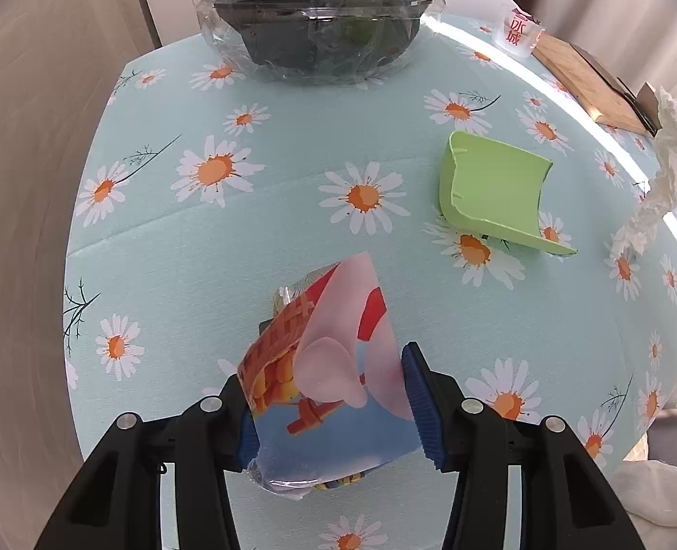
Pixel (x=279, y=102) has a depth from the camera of 8.2 inches.
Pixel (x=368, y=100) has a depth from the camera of 8.3 inches.
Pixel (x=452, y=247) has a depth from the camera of 6.7 inches.
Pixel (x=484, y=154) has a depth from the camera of 6.3 inches.
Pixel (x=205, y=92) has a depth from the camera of 8.4 inches.
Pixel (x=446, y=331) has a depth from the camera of 6.0 inches.
